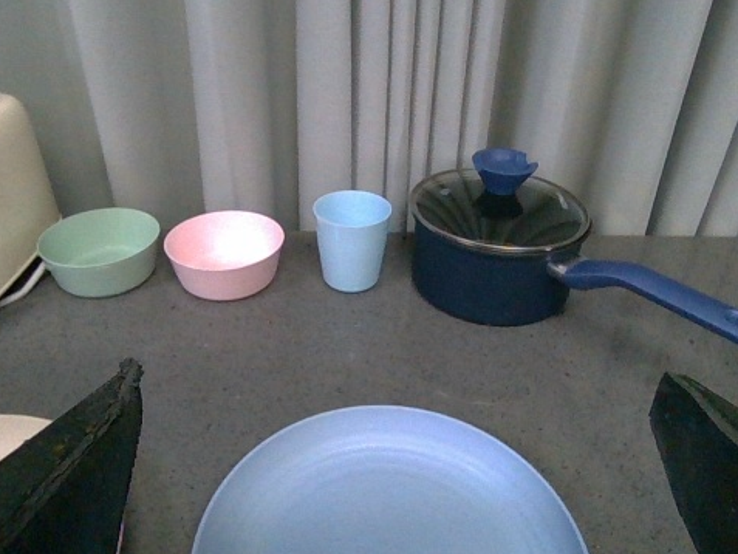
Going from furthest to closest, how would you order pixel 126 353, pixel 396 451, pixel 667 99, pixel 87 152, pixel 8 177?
pixel 87 152, pixel 667 99, pixel 8 177, pixel 126 353, pixel 396 451

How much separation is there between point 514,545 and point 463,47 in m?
0.439

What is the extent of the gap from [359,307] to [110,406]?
506mm

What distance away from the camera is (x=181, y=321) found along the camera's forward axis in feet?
1.836

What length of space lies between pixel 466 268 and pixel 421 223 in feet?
0.191

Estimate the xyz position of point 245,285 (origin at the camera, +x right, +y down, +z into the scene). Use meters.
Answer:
(-0.118, 0.008, 0.581)

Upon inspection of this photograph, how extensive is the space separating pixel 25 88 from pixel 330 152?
0.332 meters

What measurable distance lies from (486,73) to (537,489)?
1.309 ft

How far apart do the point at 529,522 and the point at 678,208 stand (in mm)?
475

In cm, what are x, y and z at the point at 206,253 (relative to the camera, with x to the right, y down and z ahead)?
(-16.9, -2.5, 63.5)

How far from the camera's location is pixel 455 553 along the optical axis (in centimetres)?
37.7

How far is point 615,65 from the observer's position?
650mm

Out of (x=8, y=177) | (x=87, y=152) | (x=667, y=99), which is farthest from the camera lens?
(x=87, y=152)

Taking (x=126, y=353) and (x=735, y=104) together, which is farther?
(x=735, y=104)

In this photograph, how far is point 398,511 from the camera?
1.310 feet

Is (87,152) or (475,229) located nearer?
(475,229)

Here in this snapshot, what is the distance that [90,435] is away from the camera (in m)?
0.080

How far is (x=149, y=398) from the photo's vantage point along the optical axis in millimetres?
476

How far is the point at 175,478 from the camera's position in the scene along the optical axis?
416mm

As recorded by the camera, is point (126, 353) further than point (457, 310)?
No

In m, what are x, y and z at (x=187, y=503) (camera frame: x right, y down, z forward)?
(-0.118, 0.148, 0.401)

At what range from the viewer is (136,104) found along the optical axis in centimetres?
63.1

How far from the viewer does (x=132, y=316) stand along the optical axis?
0.560 metres
